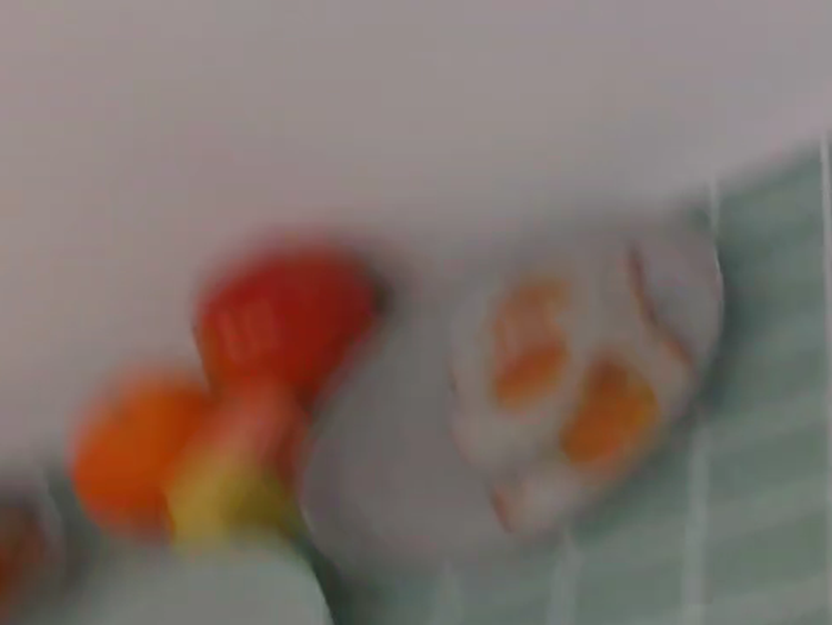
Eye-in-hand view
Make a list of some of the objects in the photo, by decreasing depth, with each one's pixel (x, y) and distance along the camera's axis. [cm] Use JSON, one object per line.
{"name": "orange fruit", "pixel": [126, 453], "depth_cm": 64.7}
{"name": "red tomato", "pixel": [289, 316], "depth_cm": 64.7}
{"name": "pink object", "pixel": [254, 425], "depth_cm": 62.5}
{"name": "gray plate", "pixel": [385, 482], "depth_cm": 60.4}
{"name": "orange fruit", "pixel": [618, 410], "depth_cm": 54.6}

